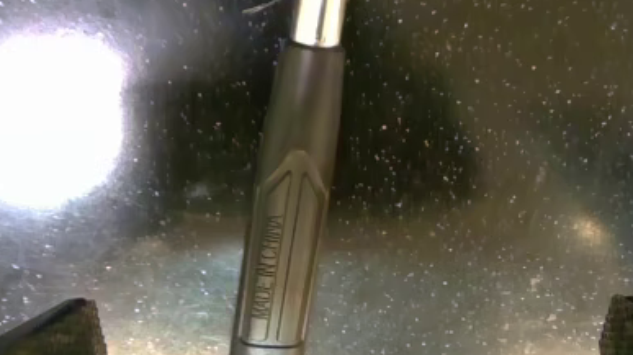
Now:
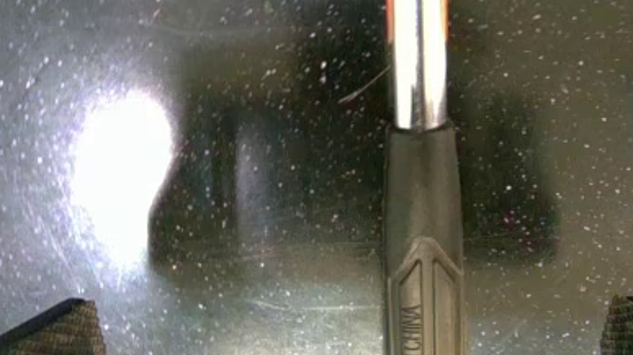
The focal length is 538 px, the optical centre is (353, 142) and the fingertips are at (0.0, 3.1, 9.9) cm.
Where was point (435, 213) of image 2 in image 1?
[313, 131]
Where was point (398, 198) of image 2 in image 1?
[280, 109]
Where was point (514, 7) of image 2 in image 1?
out of view
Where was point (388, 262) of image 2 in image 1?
[260, 171]
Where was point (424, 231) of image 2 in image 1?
[299, 144]
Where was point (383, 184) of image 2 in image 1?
[269, 98]
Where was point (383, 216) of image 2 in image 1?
[263, 129]
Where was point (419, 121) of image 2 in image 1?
[314, 39]
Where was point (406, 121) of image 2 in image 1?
[302, 37]
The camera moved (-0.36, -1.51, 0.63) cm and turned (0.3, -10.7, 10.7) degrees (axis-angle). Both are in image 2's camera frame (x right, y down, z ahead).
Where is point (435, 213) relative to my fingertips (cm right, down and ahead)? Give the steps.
Match in image 1: (313, 131)
Lens distortion: small
Corrected for the turn = (313, 131) rotated by (-0.3, 10.7, -10.7) degrees = (412, 132)
Parallax in y = 132 - 213 = -81 px
Pixels from centre = 132 - 142 = -10 px
Depth = (focal length × move down - pixels from centre × move ahead) / parallax = (538 × (-1.51) - (-10) × 0.63) / (-81) = (-812.38 - (-6.3)) / (-81) = -806.08 / (-81) = 10.0 cm
Right of the camera = (x - centre x) × depth / focal length = (435 - 353) × 10.0 / 538 = 1.5 cm
Down from the camera = (y - centre y) × depth / focal length = (213 - 142) × 10.0 / 538 = 1.3 cm
Offset = (right, down, depth) - fingertips = (1.5, 1.3, 10.0) - (0.0, 3.1, 9.9) = (1.5, -1.8, 0.1) cm
Between the fingers? maybe
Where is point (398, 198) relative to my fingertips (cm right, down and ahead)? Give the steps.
Match in image 1: (280, 109)
Lens distortion: small
Corrected for the turn = (280, 109) rotated by (-0.3, 10.7, -10.7) degrees = (376, 117)
Parallax in y = 117 - 198 = -81 px
Pixels from centre = 117 - 142 = -25 px
Depth = (focal length × move down - pixels from centre × move ahead) / parallax = (538 × (-1.51) - (-25) × 0.63) / (-81) = (-812.38 - (-15.75)) / (-81) = -796.63 / (-81) = 9.8 cm
Right of the camera = (x - centre x) × depth / focal length = (398 - 353) × 9.8 / 538 = 0.8 cm
Down from the camera = (y - centre y) × depth / focal length = (198 - 142) × 9.8 / 538 = 1.0 cm
Offset = (right, down, depth) - fingertips = (0.8, 1.0, 9.8) - (0.0, 3.1, 9.9) = (0.8, -2.1, -0.1) cm
Between the fingers? no
